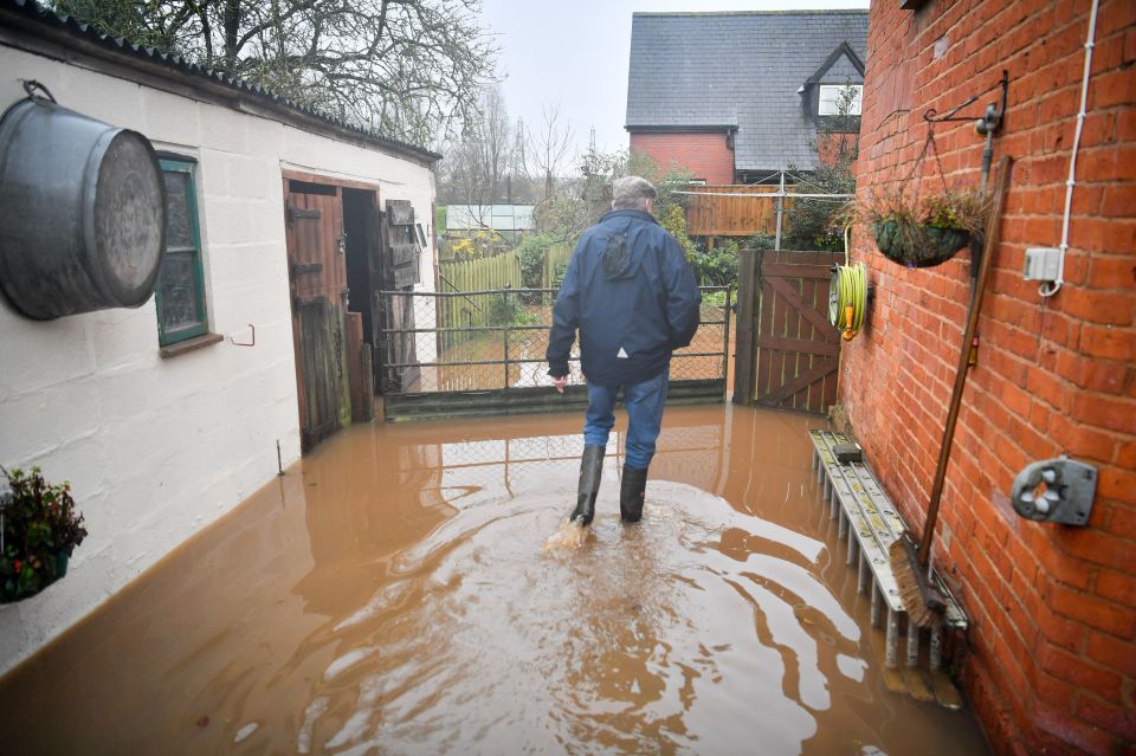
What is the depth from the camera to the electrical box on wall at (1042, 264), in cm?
250.2
